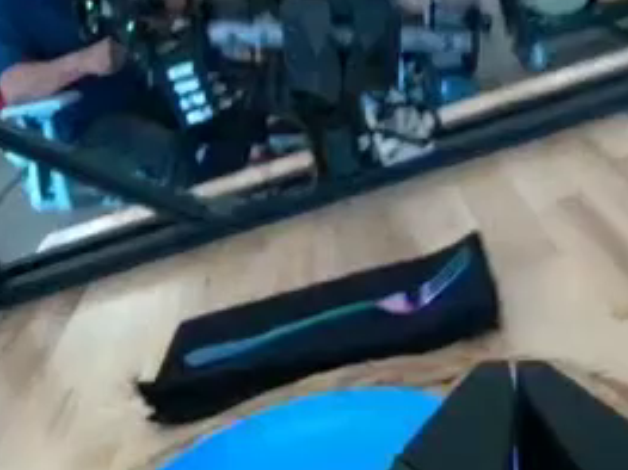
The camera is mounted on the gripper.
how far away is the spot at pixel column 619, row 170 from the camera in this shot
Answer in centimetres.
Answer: Approx. 60.4 cm
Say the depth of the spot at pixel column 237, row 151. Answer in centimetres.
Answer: Approx. 238.3 cm
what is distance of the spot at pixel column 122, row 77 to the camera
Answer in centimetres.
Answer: Approx. 241.3 cm
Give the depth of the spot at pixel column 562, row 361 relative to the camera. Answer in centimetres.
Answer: Approx. 40.5 cm
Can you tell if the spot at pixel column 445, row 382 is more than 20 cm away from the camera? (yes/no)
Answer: Yes
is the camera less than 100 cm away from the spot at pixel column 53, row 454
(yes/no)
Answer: Yes
